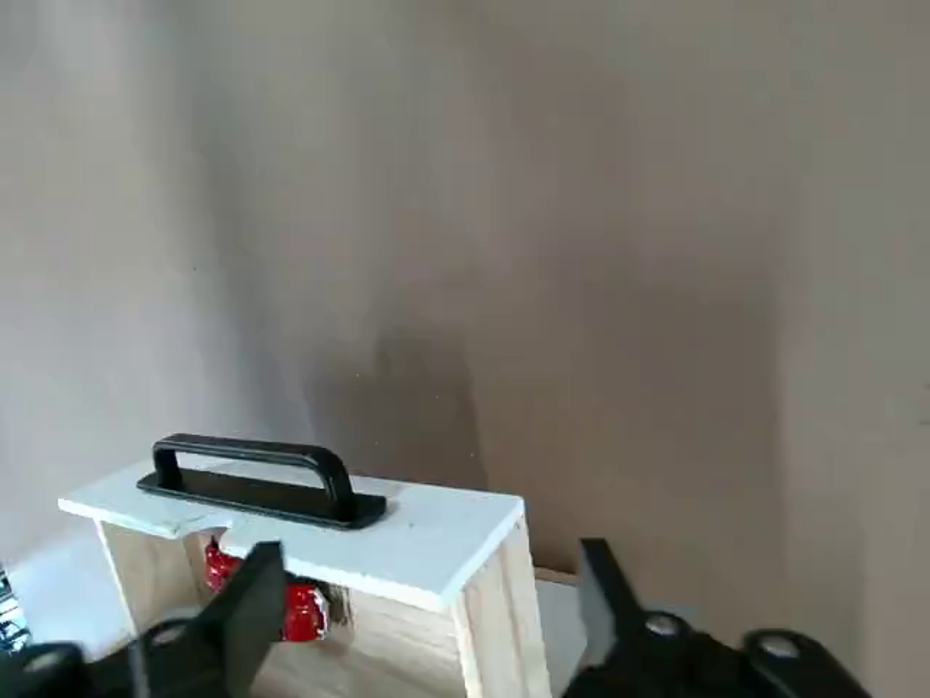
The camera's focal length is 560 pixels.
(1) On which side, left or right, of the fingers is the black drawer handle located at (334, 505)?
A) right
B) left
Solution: B) left
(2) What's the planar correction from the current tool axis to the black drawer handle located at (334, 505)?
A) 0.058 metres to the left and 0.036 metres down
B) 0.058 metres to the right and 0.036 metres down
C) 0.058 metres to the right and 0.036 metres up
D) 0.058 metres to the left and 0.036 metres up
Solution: A) 0.058 metres to the left and 0.036 metres down
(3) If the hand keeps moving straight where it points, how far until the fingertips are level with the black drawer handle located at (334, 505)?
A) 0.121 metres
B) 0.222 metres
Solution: A) 0.121 metres
